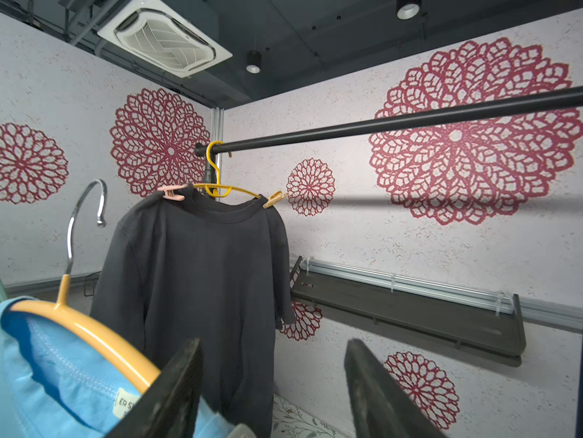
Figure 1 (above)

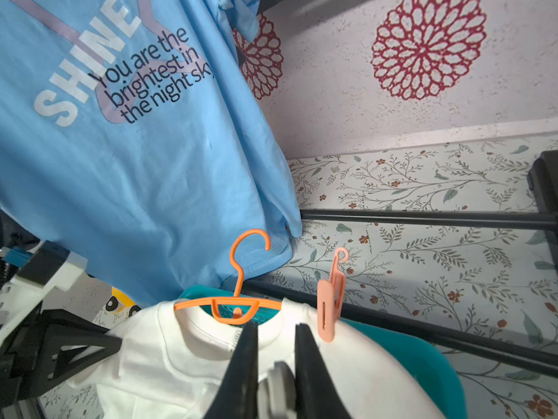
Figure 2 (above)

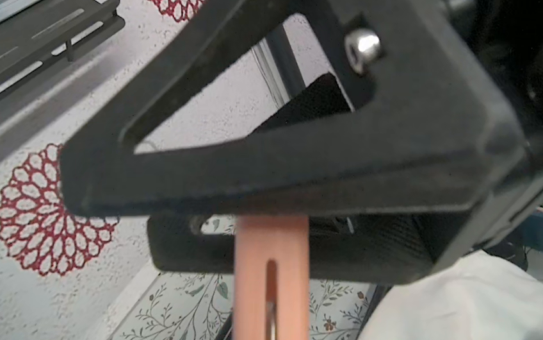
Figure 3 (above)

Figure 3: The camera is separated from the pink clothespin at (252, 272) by 8.0 cm.
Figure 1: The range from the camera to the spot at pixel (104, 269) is 36.2 cm.
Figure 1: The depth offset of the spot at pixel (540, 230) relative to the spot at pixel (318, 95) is -20.8 cm.
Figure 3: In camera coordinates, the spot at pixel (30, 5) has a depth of 50.8 cm.
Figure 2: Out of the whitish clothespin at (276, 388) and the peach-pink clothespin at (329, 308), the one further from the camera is the peach-pink clothespin.
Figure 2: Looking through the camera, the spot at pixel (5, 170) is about 23.0 cm away.
